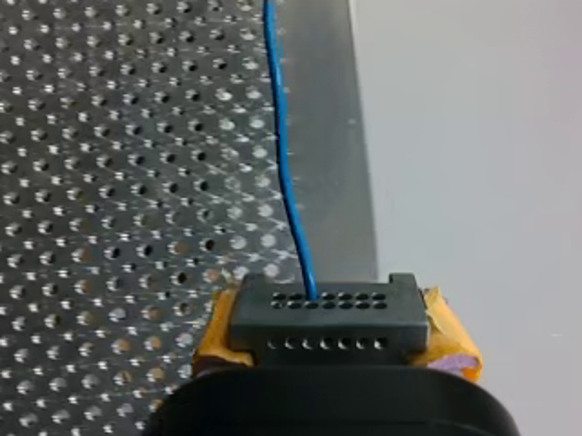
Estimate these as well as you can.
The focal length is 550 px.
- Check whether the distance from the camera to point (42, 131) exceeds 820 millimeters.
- no
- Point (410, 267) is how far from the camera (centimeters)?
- Point (410, 267) sits about 37.9 centimeters away.
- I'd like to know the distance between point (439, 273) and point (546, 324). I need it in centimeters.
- My estimate is 8.8 centimeters.
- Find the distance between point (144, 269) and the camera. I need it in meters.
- The camera is 0.359 meters from point (144, 269).
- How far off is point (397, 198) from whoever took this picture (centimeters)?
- I'd estimate 38.0 centimeters.
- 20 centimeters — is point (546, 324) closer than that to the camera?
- no
